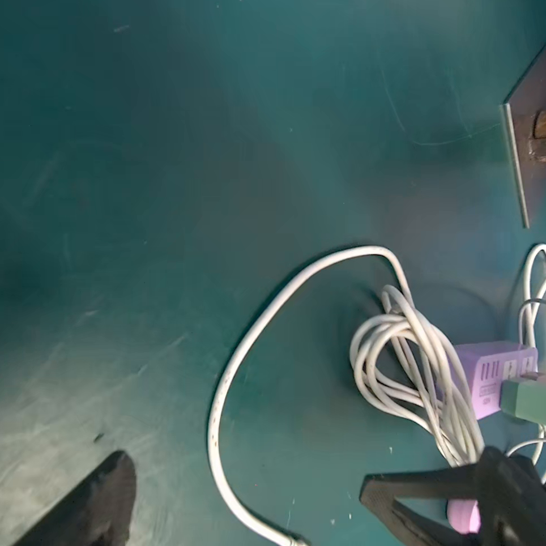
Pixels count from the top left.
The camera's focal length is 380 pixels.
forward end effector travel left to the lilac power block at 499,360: 7.2 in
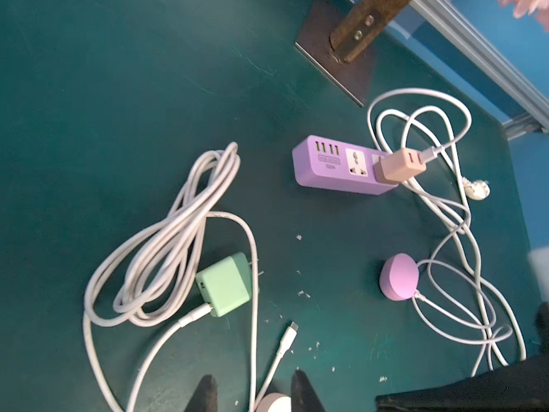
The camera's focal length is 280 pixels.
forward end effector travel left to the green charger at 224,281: 5.0 in
